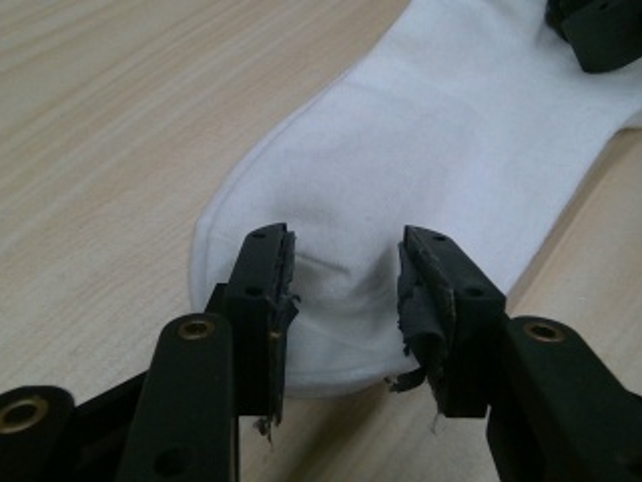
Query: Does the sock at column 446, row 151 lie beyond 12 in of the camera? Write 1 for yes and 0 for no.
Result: 0
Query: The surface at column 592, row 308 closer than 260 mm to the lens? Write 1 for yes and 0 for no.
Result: 1
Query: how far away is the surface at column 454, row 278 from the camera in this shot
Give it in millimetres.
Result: 75 mm.
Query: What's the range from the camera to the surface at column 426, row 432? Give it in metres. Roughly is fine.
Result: 0.10 m.
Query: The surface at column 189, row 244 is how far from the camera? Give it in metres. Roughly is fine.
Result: 0.12 m.
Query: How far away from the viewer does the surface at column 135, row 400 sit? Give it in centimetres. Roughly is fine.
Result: 6 cm.
